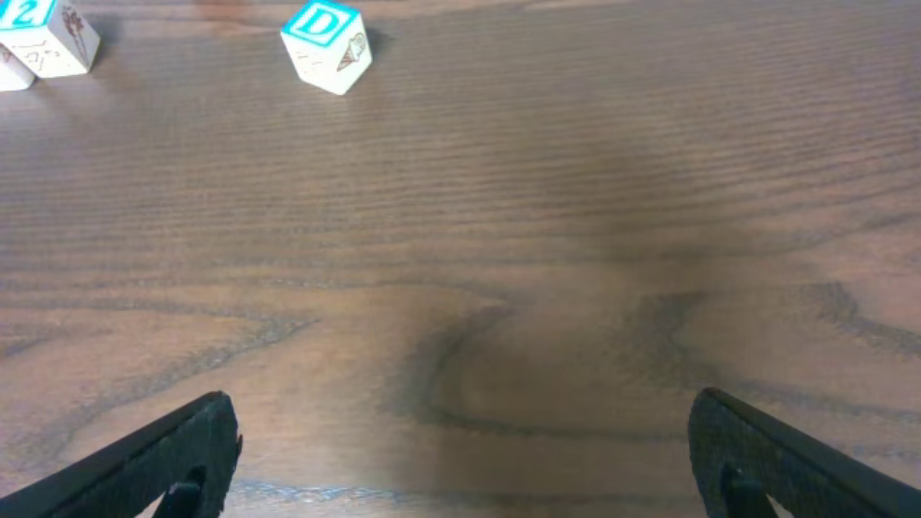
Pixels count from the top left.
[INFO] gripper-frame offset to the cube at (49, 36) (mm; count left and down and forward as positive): [215, -75, 196]
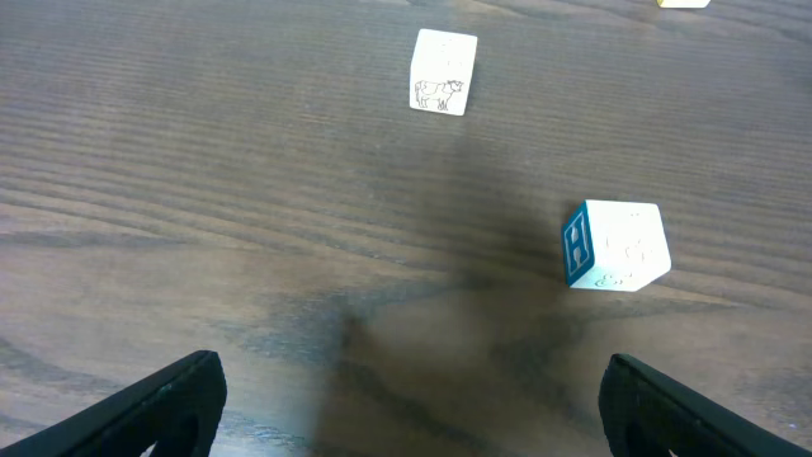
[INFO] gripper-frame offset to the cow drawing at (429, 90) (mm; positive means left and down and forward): [-11, -43, 153]
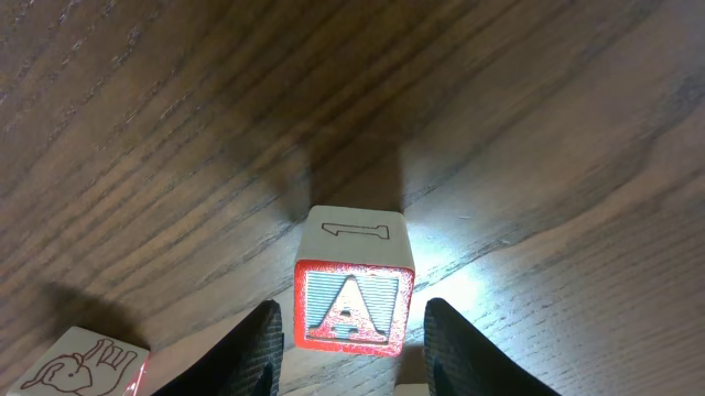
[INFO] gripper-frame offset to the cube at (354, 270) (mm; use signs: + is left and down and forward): [-1, -19, 0]
